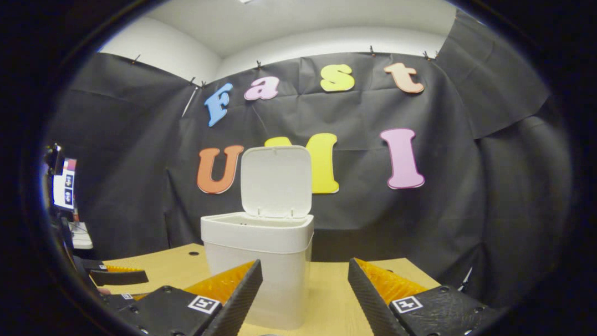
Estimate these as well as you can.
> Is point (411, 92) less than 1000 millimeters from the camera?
yes
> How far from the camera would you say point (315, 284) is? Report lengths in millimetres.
470 millimeters from the camera.
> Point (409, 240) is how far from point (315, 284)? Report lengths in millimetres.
Close to 443 millimeters.
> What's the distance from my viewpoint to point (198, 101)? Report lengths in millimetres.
Its depth is about 1129 millimeters.
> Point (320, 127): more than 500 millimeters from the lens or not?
yes
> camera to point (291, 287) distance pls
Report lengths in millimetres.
Approximately 234 millimeters.
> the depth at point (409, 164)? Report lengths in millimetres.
Roughly 629 millimeters.
